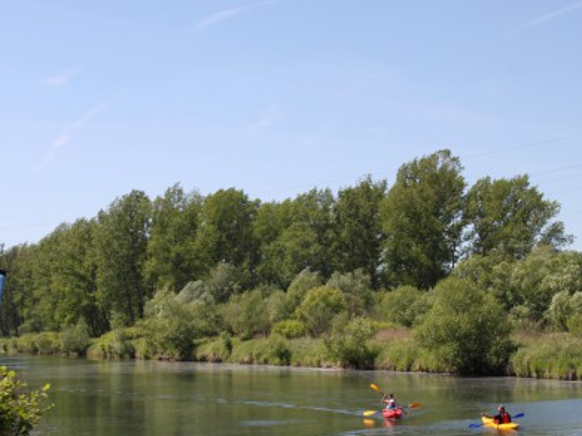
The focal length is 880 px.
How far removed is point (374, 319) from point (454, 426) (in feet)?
141

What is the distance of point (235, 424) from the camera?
33.5 m

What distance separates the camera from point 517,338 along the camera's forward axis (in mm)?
56572

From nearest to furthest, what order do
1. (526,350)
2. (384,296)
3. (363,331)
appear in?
1. (526,350)
2. (363,331)
3. (384,296)

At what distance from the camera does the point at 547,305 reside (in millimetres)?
64875

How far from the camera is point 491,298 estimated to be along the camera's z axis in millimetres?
56620

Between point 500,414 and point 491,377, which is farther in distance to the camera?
point 491,377

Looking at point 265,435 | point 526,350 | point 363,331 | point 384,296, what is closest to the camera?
point 265,435

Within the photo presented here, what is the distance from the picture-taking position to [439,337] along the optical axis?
183 feet

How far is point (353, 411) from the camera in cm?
3751

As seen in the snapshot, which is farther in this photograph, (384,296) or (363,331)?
(384,296)

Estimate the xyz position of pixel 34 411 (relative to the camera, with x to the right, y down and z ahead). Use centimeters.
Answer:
(-478, 361, 1634)

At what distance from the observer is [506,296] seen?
68.4m

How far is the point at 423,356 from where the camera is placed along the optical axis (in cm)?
5823

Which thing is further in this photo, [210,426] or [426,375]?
[426,375]

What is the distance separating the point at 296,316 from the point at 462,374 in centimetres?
2559

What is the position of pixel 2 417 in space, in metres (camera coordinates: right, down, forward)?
(-5.16, 3.57, 15.65)

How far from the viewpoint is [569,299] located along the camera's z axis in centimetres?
6119

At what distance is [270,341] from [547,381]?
29528mm

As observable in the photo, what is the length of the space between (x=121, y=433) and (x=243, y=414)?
679cm

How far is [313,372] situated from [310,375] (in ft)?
10.4

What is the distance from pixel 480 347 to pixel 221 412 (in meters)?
23.1

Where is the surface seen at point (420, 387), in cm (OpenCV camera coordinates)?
(705, 924, 4767)
